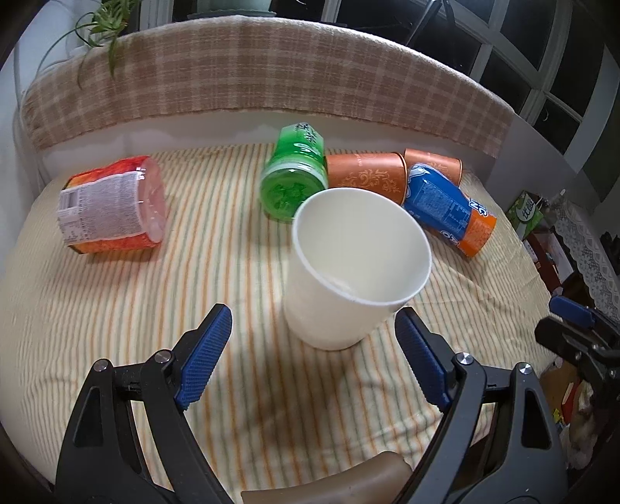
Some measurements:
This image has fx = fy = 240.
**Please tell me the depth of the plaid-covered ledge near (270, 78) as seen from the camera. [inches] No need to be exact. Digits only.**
10

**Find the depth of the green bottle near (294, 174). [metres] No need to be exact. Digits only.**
0.20

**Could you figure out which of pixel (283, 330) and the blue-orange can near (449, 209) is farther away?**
blue-orange can near (449, 209)

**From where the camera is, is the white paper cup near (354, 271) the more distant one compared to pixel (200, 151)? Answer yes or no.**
no

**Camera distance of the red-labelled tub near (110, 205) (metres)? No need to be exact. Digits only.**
0.13

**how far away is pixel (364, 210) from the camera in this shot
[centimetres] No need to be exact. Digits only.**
14

